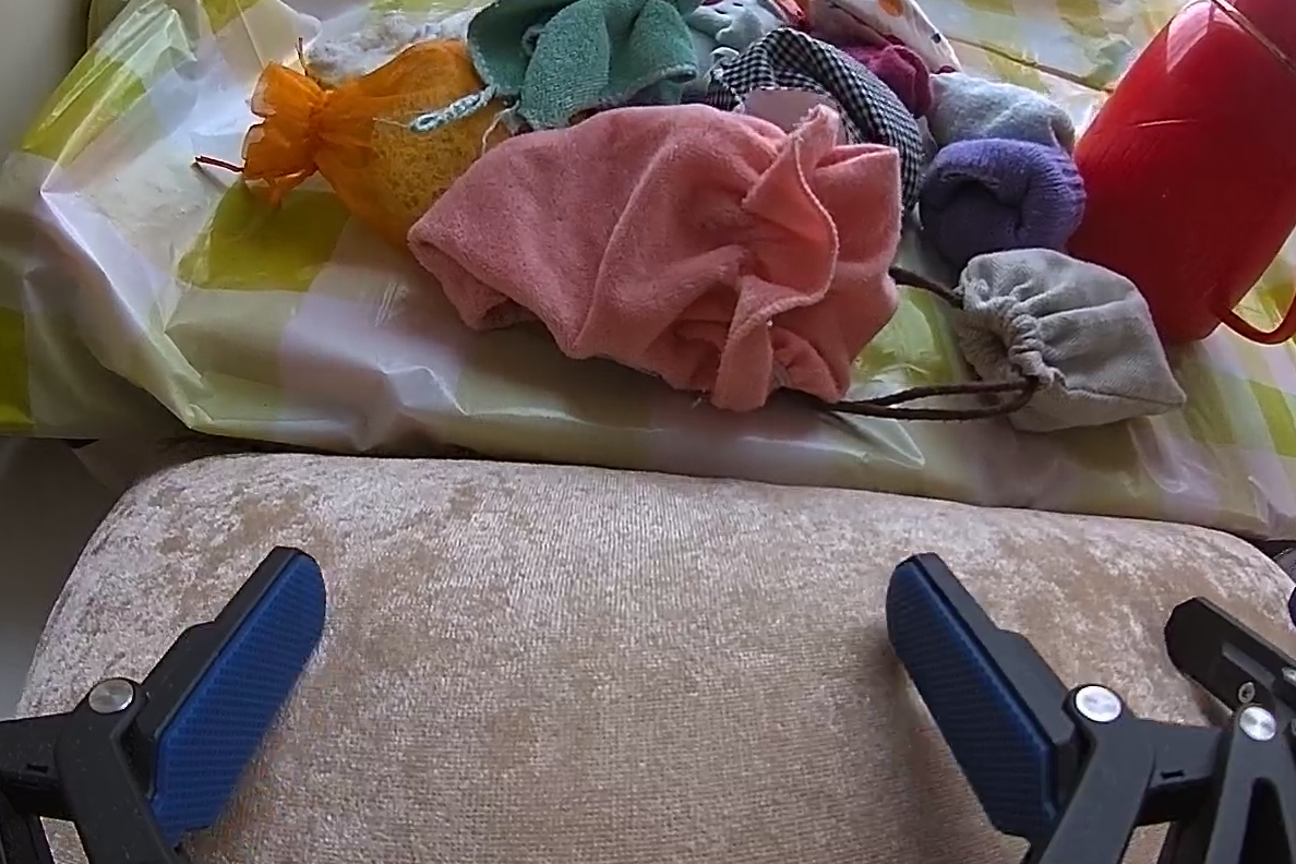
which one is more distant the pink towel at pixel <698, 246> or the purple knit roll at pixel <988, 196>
The purple knit roll is the farther one.

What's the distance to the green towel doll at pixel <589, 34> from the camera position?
Depth: 22.6 cm.

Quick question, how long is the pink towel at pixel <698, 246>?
It's about 14.5 cm long.

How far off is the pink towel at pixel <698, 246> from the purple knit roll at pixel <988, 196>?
Approximately 14.7 cm.

